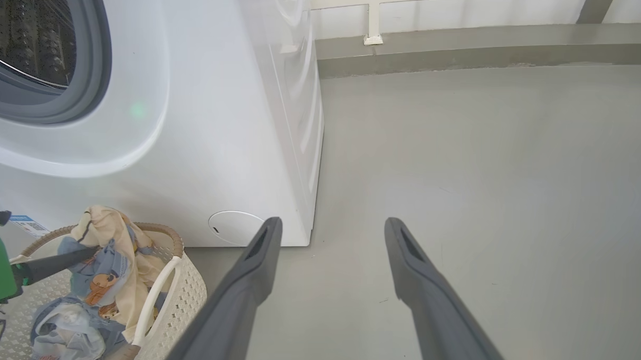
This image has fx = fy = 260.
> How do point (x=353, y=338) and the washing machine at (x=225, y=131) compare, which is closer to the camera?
The washing machine at (x=225, y=131) is the nearer one.
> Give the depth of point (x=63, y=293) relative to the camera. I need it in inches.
About 15.9 inches.
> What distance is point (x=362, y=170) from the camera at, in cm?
58.9 centimetres or so.
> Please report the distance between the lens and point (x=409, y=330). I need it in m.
Point (x=409, y=330) sits about 0.352 metres away.
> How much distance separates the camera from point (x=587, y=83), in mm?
Roughly 731 millimetres.
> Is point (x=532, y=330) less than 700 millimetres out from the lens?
Yes
